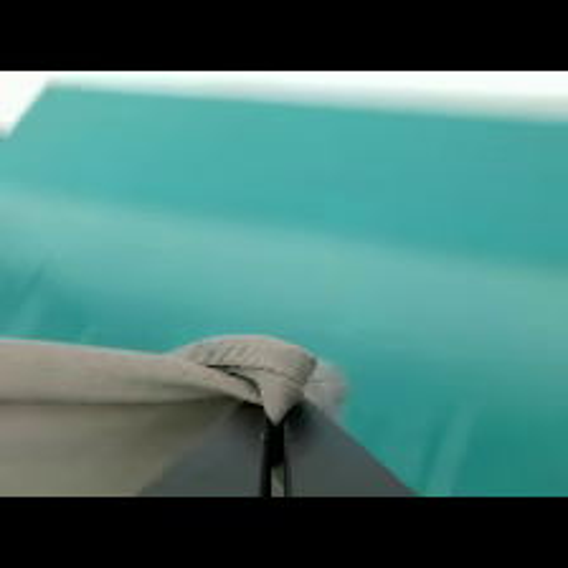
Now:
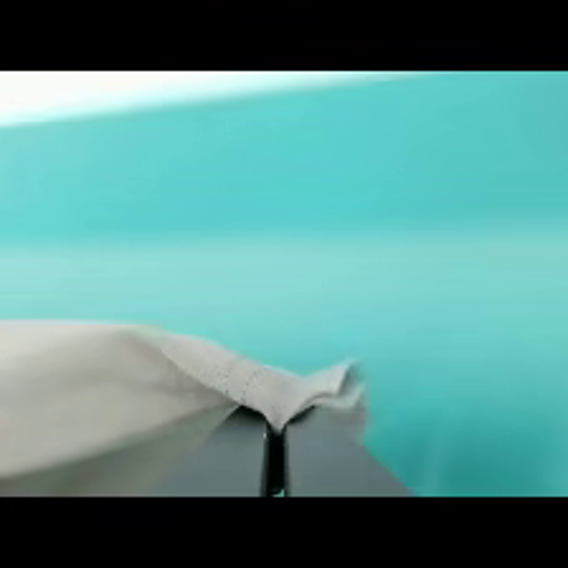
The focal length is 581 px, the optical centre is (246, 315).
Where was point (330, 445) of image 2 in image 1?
on the gripper
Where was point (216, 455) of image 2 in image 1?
on the gripper
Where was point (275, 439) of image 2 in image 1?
on the gripper
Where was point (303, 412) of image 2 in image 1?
on the gripper
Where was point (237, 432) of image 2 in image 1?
on the gripper
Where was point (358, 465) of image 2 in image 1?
on the gripper
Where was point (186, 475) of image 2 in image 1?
on the gripper
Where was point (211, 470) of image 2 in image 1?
on the gripper
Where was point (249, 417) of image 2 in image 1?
on the gripper
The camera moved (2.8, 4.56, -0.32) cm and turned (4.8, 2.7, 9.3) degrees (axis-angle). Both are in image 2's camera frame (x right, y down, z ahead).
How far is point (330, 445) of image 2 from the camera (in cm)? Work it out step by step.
In image 1: it moves with the camera, so can't triangulate
Estimated depth ≈ 12.4 cm
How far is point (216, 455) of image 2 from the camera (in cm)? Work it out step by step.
In image 1: it moves with the camera, so can't triangulate
Estimated depth ≈ 12.0 cm
